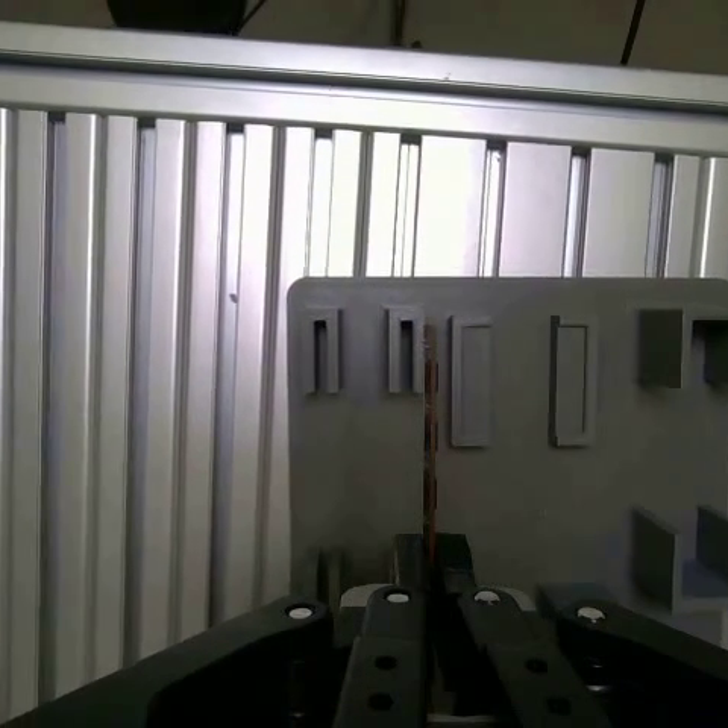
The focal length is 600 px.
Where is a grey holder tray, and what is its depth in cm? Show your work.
Position in the image: (584, 390)
Edge pixels: (292, 446), (727, 459)
Span in the image = √((727 − 292)² + (459 − 446)²) = 435 px
Actual span ≈ 20.4 cm
Distance from the camera = focal length × actual span ÷ span in the image = 600 × 20.4 ÷ 435 = 28.1 cm
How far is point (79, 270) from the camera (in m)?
0.270
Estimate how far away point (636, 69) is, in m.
0.270
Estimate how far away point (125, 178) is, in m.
0.267
